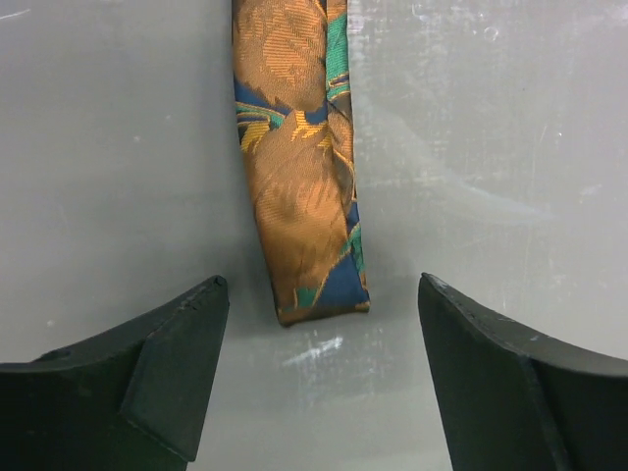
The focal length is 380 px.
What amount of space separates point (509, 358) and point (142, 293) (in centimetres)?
13.2

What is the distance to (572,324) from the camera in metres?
0.170

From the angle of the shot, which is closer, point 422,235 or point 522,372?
point 522,372

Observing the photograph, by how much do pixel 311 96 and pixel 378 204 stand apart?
0.049 metres

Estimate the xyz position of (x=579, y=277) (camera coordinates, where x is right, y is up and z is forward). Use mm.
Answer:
(113, -18, 165)

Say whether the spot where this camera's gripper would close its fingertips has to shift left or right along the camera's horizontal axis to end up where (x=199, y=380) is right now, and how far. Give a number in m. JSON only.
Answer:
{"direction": "left", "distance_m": 0.038}

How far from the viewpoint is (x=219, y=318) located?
140mm

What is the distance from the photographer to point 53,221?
0.466 feet

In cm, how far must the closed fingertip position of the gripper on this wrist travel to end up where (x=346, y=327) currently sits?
2.5

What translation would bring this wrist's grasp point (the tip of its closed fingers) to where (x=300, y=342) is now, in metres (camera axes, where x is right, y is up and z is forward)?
(-0.009, -0.026, 0.012)

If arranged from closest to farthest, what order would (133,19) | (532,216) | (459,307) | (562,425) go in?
1. (562,425)
2. (459,307)
3. (133,19)
4. (532,216)

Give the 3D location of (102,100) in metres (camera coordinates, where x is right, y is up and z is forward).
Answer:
(-0.077, 0.048, 0.134)

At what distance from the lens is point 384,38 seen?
13.7cm

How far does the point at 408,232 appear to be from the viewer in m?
0.154

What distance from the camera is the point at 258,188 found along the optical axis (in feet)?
0.412

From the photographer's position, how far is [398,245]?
0.155 m

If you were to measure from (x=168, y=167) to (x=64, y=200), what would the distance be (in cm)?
4.1

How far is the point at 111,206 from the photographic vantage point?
0.143m

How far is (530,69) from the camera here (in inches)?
5.64

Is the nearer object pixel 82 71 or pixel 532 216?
pixel 82 71

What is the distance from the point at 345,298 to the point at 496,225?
7.2 cm

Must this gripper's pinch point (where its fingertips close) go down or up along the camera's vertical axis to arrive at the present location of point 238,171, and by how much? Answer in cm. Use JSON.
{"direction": "up", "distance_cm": 4.3}

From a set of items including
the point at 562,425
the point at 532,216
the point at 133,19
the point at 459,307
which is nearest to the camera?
the point at 562,425

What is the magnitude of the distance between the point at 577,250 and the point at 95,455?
7.11 inches

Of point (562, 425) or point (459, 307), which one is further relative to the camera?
point (459, 307)

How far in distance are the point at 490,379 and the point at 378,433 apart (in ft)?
0.351

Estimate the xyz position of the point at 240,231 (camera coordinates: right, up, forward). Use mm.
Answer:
(-30, 2, 149)
